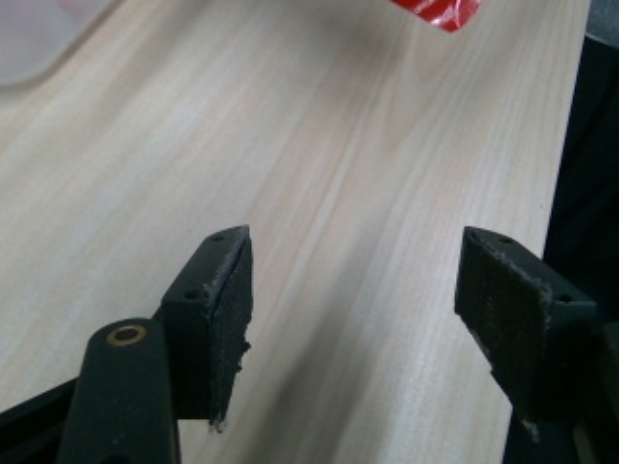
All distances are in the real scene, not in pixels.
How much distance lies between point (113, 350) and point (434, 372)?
104mm

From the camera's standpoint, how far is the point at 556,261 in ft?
0.820

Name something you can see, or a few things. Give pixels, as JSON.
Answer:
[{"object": "pouch", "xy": [436, 8]}]

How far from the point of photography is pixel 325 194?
0.506 feet

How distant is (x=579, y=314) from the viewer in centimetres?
6.6

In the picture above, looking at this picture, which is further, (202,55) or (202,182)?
(202,55)

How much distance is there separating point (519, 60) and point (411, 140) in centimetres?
7.8

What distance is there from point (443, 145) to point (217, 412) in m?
0.138

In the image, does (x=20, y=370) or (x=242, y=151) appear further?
(x=242, y=151)

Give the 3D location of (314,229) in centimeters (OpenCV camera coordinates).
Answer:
(0.2, -0.1, 14.8)

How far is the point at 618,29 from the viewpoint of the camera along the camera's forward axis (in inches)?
46.53

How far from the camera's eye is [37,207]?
137mm

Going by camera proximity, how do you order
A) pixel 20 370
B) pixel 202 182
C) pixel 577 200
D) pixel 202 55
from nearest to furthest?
pixel 20 370 → pixel 202 182 → pixel 202 55 → pixel 577 200

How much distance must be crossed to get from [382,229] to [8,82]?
0.454 feet

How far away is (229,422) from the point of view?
12.1cm

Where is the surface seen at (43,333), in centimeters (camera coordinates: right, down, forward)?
(-7.8, 3.0, 12.4)

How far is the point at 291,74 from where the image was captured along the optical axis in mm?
173

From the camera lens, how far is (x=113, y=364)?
0.059 m
